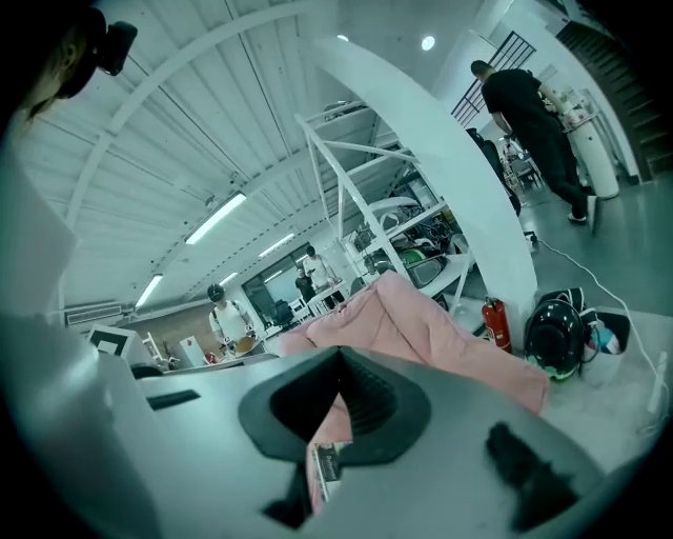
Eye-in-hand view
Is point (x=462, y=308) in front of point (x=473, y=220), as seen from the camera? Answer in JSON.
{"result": false}
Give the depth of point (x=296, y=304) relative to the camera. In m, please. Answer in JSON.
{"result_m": 4.97}
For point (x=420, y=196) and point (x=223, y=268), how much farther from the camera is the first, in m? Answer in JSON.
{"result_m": 1.29}
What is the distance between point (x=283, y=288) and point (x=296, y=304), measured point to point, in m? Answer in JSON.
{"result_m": 0.68}
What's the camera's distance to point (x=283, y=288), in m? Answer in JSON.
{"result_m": 4.74}
